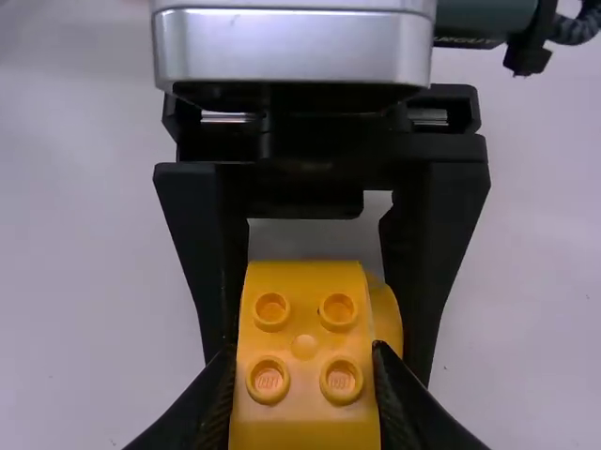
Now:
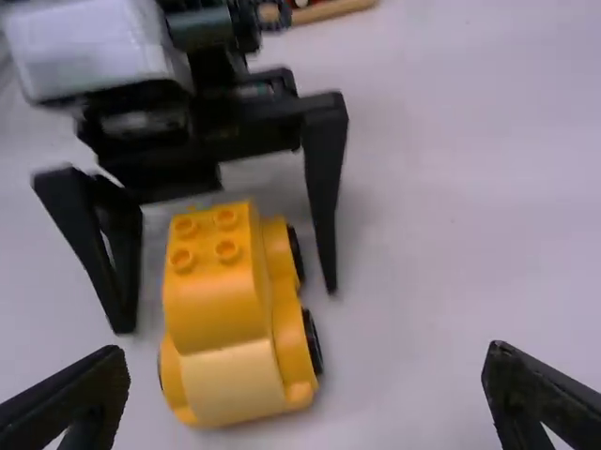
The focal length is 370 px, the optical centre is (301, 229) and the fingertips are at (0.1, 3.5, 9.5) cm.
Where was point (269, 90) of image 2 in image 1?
[443, 115]
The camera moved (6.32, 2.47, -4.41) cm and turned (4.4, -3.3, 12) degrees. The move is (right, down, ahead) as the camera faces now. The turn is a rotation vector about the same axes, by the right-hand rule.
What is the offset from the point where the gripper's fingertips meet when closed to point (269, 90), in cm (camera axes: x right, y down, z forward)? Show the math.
Same point in image 1: (443, 115)
Lens distortion: small
With the camera's turn undone = (443, 115) rotated by (-4.4, 3.3, -12) degrees = (440, 114)
Shift in x = 440 − 269 = 171 px
Pixels from centre = 440 − 301 = 139 px
Depth = (focal length × move right − pixels from centre × move ahead) / shift = (370 × 6.32 − 139 × (-4.41)) / 171 = (2338.4 − (-612.99)) / 171 = 2951.39 / 171 = 17.3 cm
Right of the camera = (x − centre x) × depth / focal length = (269 − 301) × 17.3 / 370 = -1.5 cm
Down from the camera = (y − centre y) × depth / focal length = (90 − 229) × 17.3 / 370 = -6.5 cm
Offset = (right, down, depth) − fingertips = (-1.5, -6.5, 17.3) − (0.1, 3.5, 9.5) = (-1.6, -10.0, 7.8) cm
Is that point where the fingertips would close? no
